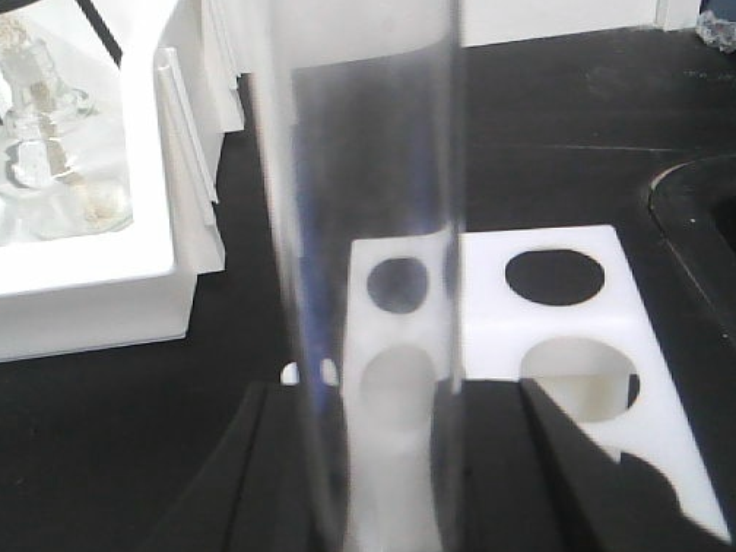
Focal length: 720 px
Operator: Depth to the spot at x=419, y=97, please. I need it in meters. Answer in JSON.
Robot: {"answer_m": 0.072}
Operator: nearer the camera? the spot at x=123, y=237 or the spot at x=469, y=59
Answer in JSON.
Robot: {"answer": "spot at x=123, y=237"}
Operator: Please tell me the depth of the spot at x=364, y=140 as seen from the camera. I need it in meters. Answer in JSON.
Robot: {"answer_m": 0.072}
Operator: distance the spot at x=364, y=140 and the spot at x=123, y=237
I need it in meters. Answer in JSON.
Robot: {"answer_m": 0.202}
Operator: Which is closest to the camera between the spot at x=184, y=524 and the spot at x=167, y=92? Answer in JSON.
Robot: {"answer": "spot at x=184, y=524"}
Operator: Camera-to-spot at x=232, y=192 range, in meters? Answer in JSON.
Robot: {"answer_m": 0.389}
